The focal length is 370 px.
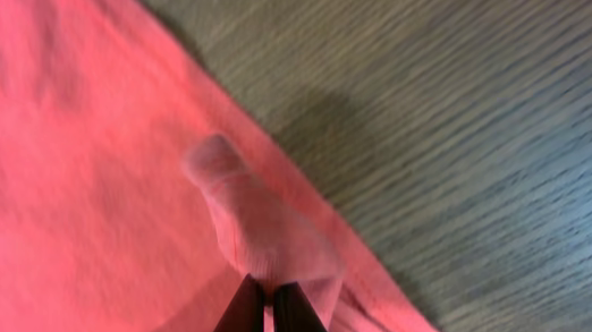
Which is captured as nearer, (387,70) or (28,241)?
(387,70)

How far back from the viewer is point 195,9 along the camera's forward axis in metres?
0.120

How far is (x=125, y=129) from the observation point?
5.05 inches

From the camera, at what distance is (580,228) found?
11.7 centimetres

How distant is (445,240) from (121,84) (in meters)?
0.122

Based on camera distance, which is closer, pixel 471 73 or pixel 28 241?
pixel 471 73

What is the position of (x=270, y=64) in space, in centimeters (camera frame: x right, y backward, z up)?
(-0.8, -12.0, 3.4)

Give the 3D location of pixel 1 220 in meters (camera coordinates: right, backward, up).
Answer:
(-0.117, -0.139, -0.022)

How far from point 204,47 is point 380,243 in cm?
8.8

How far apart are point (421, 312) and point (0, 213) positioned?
162 millimetres

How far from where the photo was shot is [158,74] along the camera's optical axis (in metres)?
0.124

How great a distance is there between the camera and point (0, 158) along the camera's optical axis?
0.444ft

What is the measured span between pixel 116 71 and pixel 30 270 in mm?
87

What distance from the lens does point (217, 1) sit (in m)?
0.119

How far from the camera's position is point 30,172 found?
0.442ft

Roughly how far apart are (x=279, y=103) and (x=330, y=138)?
0.020 metres

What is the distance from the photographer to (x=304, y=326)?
0.215ft

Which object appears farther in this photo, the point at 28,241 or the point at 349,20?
the point at 28,241

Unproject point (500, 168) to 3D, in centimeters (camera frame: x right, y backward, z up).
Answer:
(6.3, -11.7, -0.1)

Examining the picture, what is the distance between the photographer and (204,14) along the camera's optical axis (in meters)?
0.120
